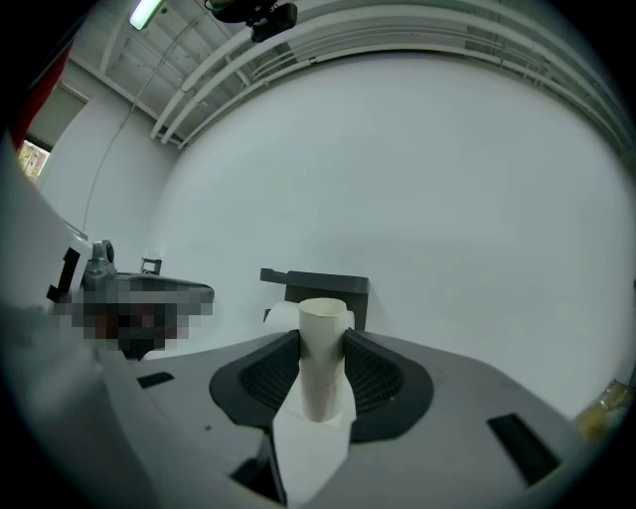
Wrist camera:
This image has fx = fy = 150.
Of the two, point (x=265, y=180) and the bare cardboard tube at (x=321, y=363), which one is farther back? point (x=265, y=180)
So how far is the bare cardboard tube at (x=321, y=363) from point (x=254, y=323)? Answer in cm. about 29.3 centimeters
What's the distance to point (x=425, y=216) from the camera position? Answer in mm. about 237 millimeters
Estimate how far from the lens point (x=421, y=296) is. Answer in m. about 0.218 meters
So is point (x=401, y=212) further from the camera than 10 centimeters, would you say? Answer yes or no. yes
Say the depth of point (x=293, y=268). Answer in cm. about 31.8 centimeters
